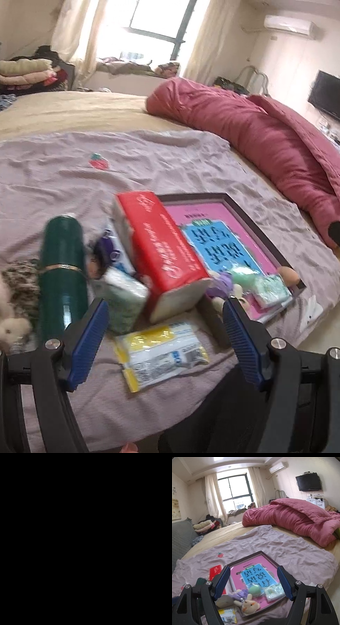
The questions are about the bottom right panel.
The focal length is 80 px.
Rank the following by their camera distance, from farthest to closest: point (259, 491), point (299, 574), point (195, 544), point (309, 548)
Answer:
point (259, 491), point (195, 544), point (309, 548), point (299, 574)

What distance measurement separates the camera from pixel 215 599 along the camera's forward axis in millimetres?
54

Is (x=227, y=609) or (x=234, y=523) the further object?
(x=234, y=523)

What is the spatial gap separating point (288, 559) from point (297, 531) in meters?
0.33

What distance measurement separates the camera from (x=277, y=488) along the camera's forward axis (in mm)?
2801

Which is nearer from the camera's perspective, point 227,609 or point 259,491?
point 227,609

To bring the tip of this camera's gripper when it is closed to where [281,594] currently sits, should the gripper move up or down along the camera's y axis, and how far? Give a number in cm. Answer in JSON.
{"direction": "down", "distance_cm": 13.4}

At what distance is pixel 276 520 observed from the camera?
2.878 feet

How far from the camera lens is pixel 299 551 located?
1.388 ft

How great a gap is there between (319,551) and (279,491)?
3.34 metres

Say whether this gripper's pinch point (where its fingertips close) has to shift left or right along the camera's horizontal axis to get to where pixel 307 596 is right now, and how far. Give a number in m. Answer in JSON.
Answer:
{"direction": "right", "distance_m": 0.059}

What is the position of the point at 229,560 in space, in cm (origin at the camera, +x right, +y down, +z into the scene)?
(-17.4, 12.6, 49.4)

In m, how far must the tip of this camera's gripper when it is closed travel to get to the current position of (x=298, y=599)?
0.09

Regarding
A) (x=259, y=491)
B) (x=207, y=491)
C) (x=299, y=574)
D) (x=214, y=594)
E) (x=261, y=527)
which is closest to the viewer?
(x=214, y=594)

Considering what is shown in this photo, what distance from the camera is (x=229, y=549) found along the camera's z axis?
632mm

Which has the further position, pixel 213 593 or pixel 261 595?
pixel 261 595

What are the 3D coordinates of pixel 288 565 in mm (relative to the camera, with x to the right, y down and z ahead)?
(158, 115, 346)

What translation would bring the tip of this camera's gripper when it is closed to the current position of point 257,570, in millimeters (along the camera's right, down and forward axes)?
(9, 102, 245)

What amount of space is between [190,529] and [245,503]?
2.90 metres

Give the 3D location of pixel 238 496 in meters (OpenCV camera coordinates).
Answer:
(-0.811, -2.157, 3.307)

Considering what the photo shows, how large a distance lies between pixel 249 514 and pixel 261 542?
722 mm

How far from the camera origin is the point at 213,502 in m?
2.32

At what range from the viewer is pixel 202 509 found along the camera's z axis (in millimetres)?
2261

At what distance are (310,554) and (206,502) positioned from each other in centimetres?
325.1

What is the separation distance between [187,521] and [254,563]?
6.333 ft

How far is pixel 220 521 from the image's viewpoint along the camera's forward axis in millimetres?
2520

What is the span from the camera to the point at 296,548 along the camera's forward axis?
447mm
